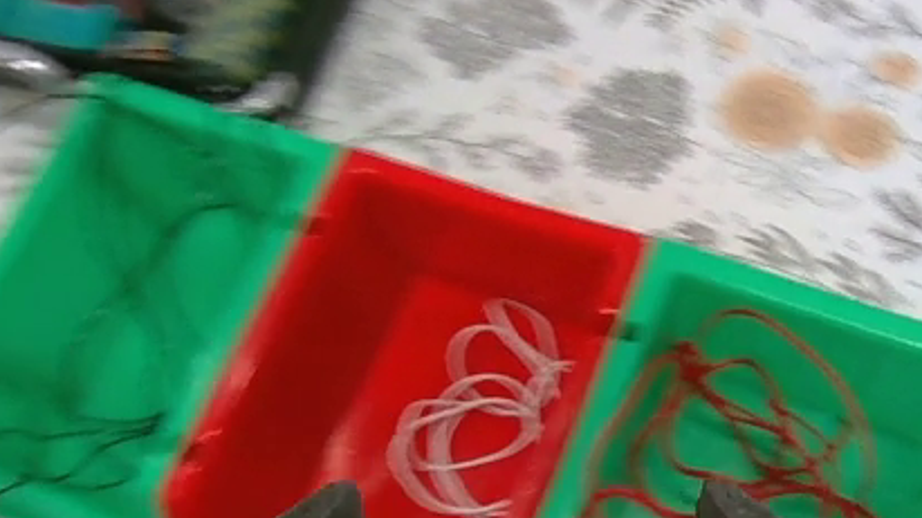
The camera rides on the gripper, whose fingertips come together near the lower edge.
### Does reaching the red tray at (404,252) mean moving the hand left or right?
left

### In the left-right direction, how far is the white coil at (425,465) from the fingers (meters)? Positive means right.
-0.044

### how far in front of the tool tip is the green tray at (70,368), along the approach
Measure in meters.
0.169

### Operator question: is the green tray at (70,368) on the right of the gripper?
no

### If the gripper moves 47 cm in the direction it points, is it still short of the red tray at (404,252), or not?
no

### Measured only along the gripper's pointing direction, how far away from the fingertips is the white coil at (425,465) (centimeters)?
12.4

